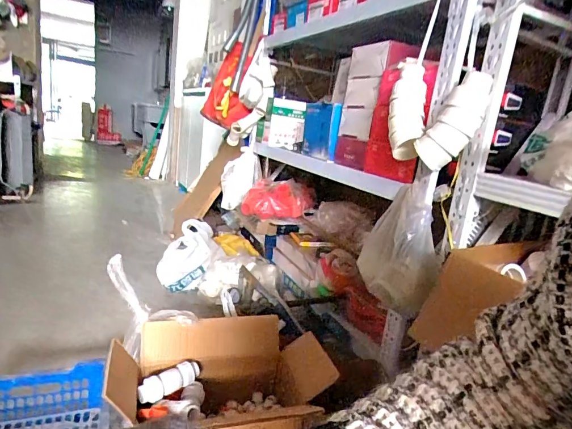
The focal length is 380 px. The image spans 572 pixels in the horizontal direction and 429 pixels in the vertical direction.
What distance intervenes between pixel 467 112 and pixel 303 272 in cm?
77.8

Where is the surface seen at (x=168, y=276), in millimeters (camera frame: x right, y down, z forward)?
(-454, 241, 1469)

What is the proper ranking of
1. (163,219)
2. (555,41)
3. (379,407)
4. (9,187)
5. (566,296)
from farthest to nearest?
(163,219)
(9,187)
(555,41)
(379,407)
(566,296)

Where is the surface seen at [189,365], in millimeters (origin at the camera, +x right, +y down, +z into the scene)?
(-204, 318, 799)

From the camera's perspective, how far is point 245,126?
1.74 m

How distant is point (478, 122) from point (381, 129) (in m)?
0.31

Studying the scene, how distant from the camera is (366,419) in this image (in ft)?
0.82

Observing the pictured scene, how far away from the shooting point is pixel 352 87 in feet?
4.07

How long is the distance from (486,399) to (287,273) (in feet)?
3.96

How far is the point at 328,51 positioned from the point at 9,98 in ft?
5.90

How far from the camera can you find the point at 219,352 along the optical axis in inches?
33.45

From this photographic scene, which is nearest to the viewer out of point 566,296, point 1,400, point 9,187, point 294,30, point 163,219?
point 566,296

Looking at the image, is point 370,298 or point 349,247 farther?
point 349,247

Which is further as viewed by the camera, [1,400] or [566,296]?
[1,400]

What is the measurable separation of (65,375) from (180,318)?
0.906ft

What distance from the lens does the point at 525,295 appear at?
266mm

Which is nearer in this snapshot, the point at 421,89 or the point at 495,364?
the point at 495,364

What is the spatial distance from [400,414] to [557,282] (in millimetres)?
130

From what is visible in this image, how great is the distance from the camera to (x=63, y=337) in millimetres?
1158

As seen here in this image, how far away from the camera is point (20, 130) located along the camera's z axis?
7.333ft

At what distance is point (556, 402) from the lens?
0.24 meters

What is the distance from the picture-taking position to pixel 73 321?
1.21 m

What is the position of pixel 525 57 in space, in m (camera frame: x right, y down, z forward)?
(0.635, -0.417, 1.003)
